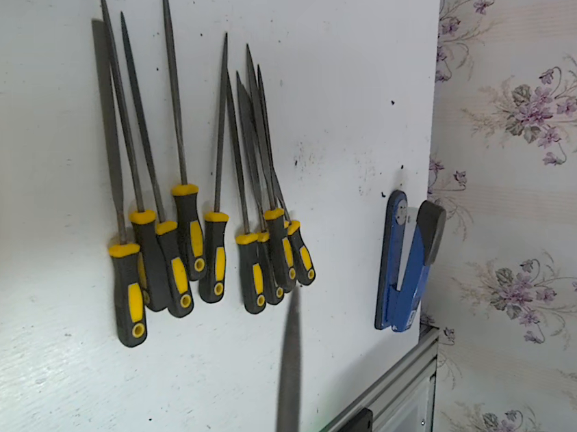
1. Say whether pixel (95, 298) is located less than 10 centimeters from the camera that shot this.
no
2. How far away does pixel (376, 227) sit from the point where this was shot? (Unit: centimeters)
around 53.2 centimeters
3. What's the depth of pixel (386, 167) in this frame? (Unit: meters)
around 0.529 meters
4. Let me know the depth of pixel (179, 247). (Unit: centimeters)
around 30.7 centimeters
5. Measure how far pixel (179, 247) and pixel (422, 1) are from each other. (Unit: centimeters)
around 41.1 centimeters
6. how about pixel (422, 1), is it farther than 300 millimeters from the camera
yes
